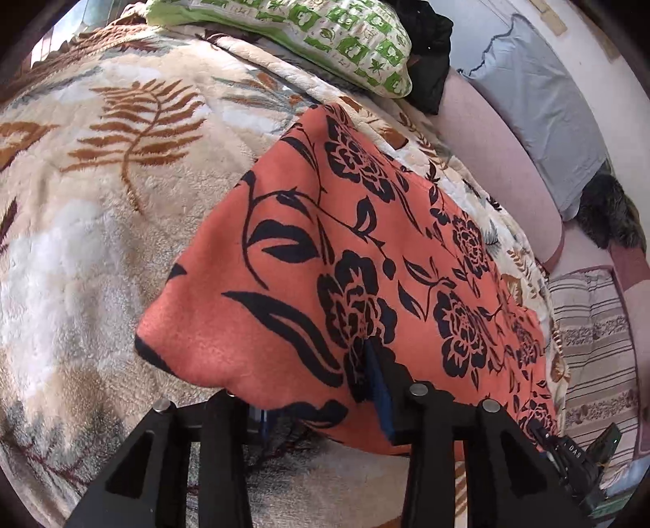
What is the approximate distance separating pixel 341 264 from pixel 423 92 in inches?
19.26

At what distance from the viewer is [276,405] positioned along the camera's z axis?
64mm

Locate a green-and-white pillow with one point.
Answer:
[317, 36]

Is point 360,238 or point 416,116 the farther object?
point 416,116

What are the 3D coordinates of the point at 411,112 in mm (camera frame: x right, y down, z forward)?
(179, -341, 404)

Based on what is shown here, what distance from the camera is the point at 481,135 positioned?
41.7 cm

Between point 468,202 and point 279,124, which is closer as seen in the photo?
point 279,124

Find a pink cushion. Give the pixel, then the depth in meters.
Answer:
[499, 162], 0.443 meters

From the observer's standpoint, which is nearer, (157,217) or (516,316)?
(157,217)

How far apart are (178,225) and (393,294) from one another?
0.403 ft

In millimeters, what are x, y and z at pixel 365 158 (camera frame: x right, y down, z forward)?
(31, -93, 174)

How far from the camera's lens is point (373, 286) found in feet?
0.418

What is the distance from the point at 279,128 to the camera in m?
0.198

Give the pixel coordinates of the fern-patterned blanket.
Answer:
(101, 202)

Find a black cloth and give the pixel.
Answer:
(430, 53)

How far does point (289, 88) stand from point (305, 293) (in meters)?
0.297

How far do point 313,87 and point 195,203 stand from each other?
234 millimetres

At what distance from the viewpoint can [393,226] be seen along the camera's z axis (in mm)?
159

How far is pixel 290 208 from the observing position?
0.096 meters

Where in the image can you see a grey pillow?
(548,106)

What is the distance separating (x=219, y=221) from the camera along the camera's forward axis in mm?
78

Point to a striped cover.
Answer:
(593, 345)

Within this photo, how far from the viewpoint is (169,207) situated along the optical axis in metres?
0.113
